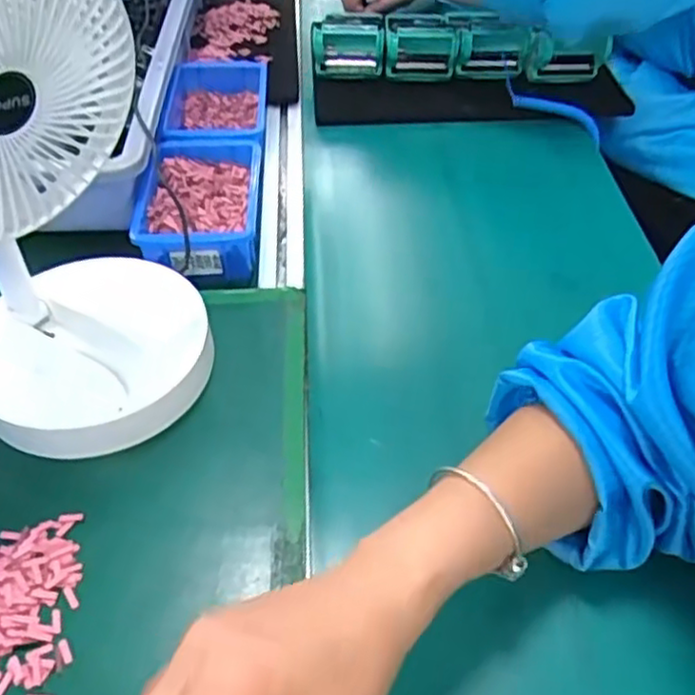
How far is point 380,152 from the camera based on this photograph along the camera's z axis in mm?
775

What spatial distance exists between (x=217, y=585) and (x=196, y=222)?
315 millimetres

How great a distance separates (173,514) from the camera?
1.363 feet

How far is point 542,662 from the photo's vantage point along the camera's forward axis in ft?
1.263

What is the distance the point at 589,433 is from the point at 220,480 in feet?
0.715

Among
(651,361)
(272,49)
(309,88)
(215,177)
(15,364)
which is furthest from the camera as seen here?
(272,49)

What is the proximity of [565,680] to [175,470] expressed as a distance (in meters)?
0.253

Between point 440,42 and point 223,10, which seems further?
point 223,10

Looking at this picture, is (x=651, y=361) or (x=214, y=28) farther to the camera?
(x=214, y=28)

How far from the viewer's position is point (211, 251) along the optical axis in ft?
1.826

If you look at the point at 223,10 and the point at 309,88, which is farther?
the point at 223,10

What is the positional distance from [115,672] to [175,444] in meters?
0.139

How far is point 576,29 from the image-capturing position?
2.295 feet

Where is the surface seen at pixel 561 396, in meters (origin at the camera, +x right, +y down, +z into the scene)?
(0.115, 0.026, 0.380)

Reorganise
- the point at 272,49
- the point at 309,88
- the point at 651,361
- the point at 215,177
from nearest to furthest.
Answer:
the point at 651,361, the point at 215,177, the point at 309,88, the point at 272,49

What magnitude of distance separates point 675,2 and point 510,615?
62.2cm

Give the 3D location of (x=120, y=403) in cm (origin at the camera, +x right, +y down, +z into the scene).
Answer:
(-15.0, 3.7, 46.6)

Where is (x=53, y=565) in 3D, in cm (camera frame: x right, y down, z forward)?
(-16.2, 12.1, 38.9)

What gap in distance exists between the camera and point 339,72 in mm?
785

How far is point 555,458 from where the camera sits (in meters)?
0.374

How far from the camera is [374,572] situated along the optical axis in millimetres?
320

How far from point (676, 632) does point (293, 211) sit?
451 millimetres

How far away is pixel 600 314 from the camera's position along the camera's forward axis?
41.6cm
